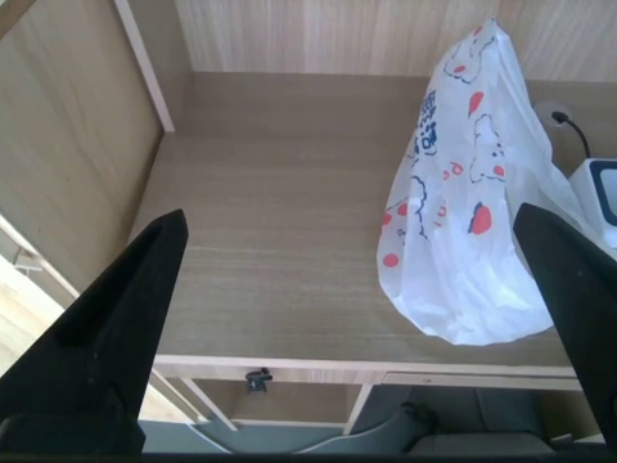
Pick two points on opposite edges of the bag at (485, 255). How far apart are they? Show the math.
Real span ≈ 26.4 cm
Opposite edges: (421, 106), (520, 336)
Apparent span = √((520 − 421)² + (336 − 106)²) = 250 px
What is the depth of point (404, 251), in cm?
42.7
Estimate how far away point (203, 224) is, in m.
0.508
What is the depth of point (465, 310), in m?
0.381
